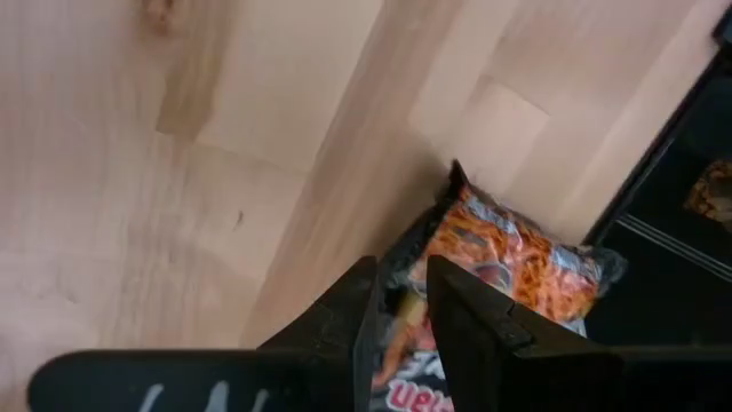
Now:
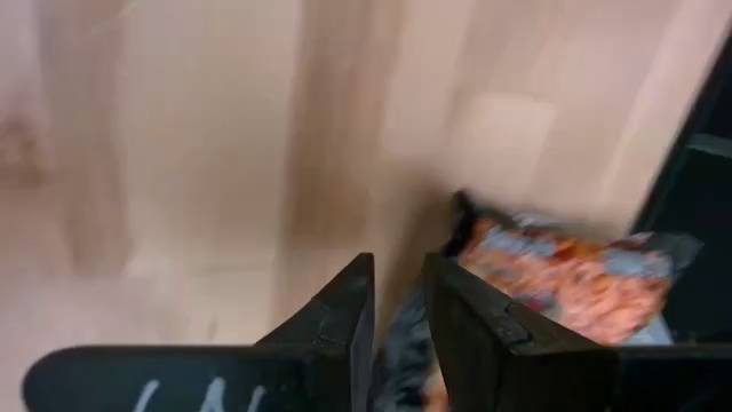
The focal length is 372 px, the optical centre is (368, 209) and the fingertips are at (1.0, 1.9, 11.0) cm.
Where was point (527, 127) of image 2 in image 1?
[523, 129]
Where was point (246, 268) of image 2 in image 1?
[285, 171]
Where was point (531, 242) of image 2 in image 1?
[498, 217]
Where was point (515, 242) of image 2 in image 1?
[486, 213]
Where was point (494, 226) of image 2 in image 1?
[472, 195]
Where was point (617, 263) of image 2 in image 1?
[563, 259]
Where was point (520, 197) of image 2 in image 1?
[503, 192]
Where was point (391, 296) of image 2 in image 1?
[380, 239]
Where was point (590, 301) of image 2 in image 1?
[539, 283]
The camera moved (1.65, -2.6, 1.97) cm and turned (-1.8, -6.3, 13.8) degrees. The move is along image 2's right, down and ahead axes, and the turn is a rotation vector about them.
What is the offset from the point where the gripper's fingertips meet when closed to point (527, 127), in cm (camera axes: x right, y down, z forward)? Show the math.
In image 1: (523, 129)
Lens distortion: small
With the camera's turn undone = (523, 129) rotated by (1.8, 6.3, -13.8) degrees = (548, 70)
Shift in y = 70 - 127 = -57 px
Pixels from centre = 70 - 209 = -139 px
Depth = (focal length · move down - pixels from centre · move ahead) / shift = (372 · (-2.6) - (-139) · 1.97) / (-57) = (-967.2 - (-273.83)) / (-57) = -693.37 / (-57) = 12.2 cm
Right of the camera = (x - centre x) · depth / focal length = (527 - 368) · 12.2 / 372 = 5.2 cm
Down from the camera = (y - centre y) · depth / focal length = (127 - 209) · 12.2 / 372 = -2.7 cm
Offset = (right, down, depth) - fingertips = (5.2, -2.7, 12.2) - (1.0, 1.9, 11.0) = (4.2, -4.6, 1.2) cm
Between the fingers? no
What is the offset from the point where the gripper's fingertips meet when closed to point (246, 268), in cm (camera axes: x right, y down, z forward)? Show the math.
In image 1: (285, 171)
Lens distortion: small
With the camera's turn undone = (285, 171) rotated by (1.8, 6.3, -13.8) degrees = (319, 176)
Shift in y = 176 - 268 = -92 px
Pixels from centre = 176 - 209 = -33 px
Depth = (focal length · move down - pixels from centre · move ahead) / shift = (372 · (-2.6) - (-33) · 1.97) / (-92) = (-967.2 - (-65.01)) / (-92) = -902.19 / (-92) = 9.8 cm
Right of the camera = (x - centre x) · depth / focal length = (246 - 368) · 9.8 / 372 = -3.2 cm
Down from the camera = (y - centre y) · depth / focal length = (268 - 209) · 9.8 / 372 = 1.6 cm
Offset = (right, down, depth) - fingertips = (-3.2, 1.6, 9.8) - (1.0, 1.9, 11.0) = (-4.2, -0.3, -1.2) cm
Between the fingers? maybe
